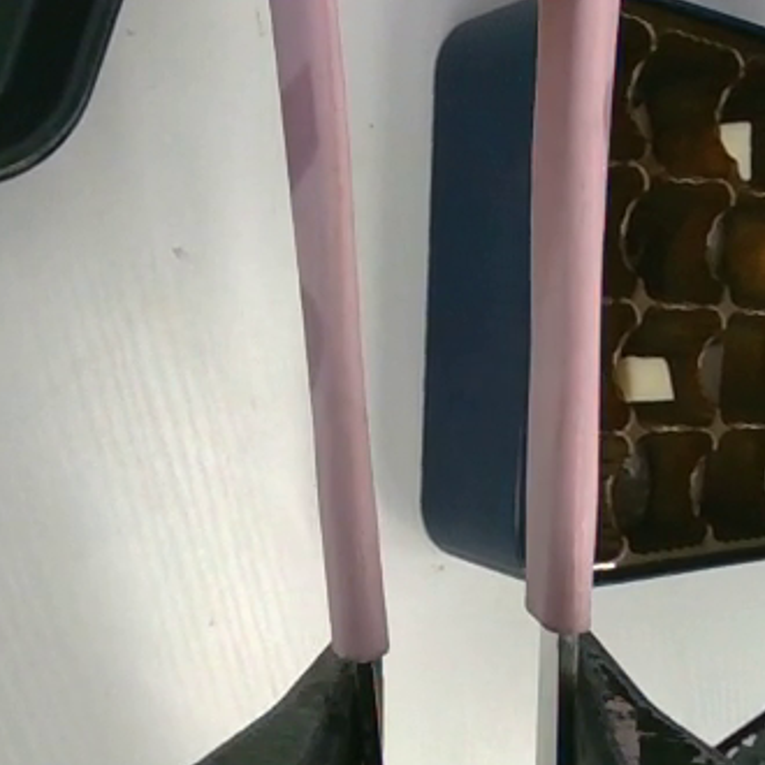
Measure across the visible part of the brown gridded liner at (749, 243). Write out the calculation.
Real span ≈ 18.0 cm
Opposite edges: (733, 554), (761, 40)
Apparent span = √((761 − 733)² + (554 − 40)²) = 515 px
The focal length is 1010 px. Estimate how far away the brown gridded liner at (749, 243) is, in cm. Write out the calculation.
Distance from the camera = focal length × real span / apparent span = 1010 × 18.0 / 515 = 35.3 cm
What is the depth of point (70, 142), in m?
0.26
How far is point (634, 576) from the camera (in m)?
0.34
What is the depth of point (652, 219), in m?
0.35
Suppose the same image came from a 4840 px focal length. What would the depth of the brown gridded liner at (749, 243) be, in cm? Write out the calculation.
Distance from the camera = focal length × real span / apparent span = 4840 × 18.0 / 515 = 169.2 cm
